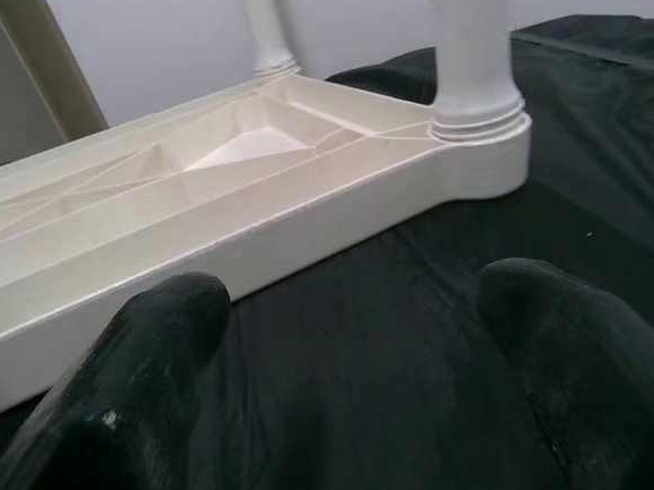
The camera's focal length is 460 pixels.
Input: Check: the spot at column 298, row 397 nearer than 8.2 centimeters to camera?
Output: no
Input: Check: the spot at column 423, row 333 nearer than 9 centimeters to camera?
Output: no
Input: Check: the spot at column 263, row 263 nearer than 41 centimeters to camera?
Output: yes
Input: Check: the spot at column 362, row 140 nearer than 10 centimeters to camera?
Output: no
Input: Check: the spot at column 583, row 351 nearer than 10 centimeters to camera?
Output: yes
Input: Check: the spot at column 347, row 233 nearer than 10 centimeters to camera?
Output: no
